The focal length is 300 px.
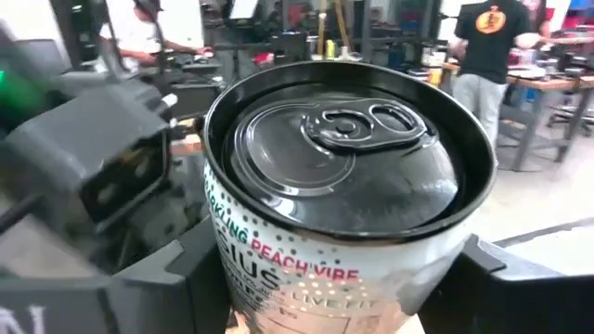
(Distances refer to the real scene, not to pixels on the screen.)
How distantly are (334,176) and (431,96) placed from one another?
0.137ft

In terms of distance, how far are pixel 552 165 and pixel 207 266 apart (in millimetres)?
3813

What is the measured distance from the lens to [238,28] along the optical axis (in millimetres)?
4054

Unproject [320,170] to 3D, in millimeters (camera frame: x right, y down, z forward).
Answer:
(6, 1, 67)

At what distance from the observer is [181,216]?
0.176 meters

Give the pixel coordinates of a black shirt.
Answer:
[484,42]

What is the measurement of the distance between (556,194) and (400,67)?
3458 mm

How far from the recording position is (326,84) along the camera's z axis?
0.093m

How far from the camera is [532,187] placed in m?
2.604

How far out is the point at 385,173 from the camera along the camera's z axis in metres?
0.067

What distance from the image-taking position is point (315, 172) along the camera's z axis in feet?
0.218

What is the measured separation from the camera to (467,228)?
0.191 feet

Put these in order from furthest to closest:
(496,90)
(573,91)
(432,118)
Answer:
(573,91) > (496,90) > (432,118)

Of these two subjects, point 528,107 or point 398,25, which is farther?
point 398,25

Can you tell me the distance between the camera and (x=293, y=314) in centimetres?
6.6

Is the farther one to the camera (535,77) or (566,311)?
(535,77)

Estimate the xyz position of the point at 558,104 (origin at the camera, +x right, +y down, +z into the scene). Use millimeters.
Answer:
(2743, -627, 3120)

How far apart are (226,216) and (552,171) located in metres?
3.695
